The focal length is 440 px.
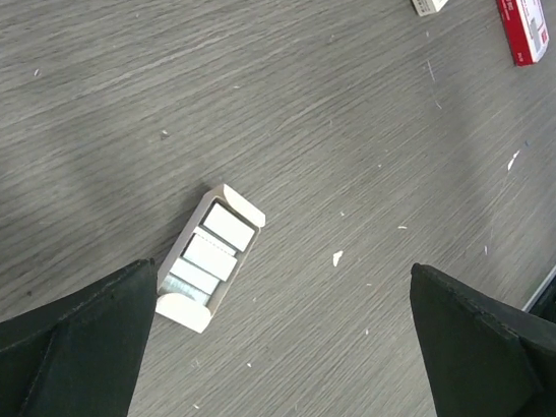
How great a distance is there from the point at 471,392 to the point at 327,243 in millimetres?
172

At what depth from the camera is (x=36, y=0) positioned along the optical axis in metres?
0.166

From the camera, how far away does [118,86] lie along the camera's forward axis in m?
0.186

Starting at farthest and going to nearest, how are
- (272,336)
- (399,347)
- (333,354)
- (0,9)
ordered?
(399,347)
(333,354)
(272,336)
(0,9)

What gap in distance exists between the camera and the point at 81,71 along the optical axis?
17.7 centimetres

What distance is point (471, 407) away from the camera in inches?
3.82

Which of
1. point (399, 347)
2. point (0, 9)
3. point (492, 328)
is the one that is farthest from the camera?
point (399, 347)

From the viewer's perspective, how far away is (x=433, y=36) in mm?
311

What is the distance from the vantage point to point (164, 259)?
0.204 meters

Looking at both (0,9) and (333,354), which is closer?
(0,9)

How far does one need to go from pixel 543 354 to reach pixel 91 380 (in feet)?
0.304

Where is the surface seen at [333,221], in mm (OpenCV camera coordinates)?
(34, 8, 268)

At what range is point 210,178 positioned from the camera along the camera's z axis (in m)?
0.216

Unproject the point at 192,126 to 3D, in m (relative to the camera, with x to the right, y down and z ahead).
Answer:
(-0.040, -0.038, 0.208)

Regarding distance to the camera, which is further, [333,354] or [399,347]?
[399,347]

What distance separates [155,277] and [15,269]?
0.062 metres

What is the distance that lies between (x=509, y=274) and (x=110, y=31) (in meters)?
0.400

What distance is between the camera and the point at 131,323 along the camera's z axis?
0.412ft

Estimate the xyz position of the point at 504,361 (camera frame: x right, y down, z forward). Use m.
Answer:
(0.043, 0.029, 0.082)

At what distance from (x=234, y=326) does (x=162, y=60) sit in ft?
0.445

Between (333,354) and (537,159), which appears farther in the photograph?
(537,159)

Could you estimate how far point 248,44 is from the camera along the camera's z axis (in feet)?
0.727

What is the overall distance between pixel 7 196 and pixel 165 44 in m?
0.091
